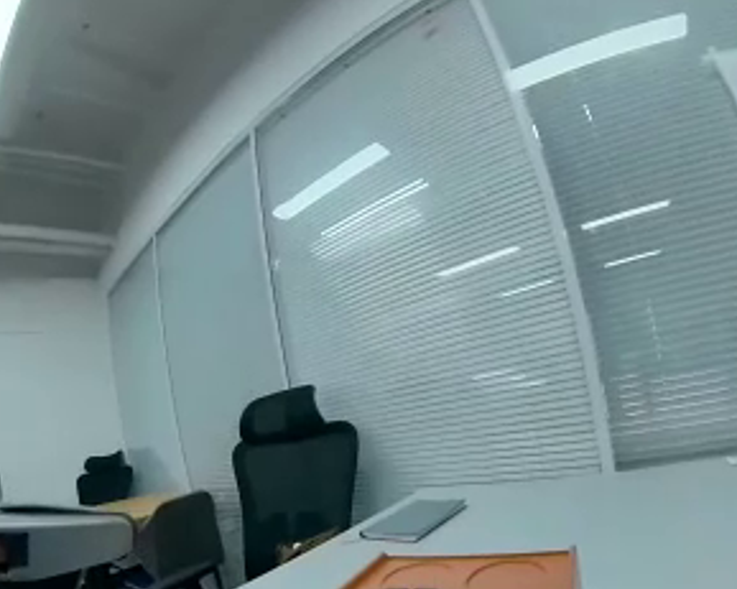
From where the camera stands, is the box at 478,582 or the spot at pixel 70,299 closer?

box at 478,582

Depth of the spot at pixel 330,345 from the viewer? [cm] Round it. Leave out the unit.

141

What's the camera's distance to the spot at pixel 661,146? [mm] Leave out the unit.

831

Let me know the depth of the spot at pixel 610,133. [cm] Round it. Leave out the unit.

91

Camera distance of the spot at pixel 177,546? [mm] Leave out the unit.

1378

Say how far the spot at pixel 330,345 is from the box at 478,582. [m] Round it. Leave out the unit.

1.13

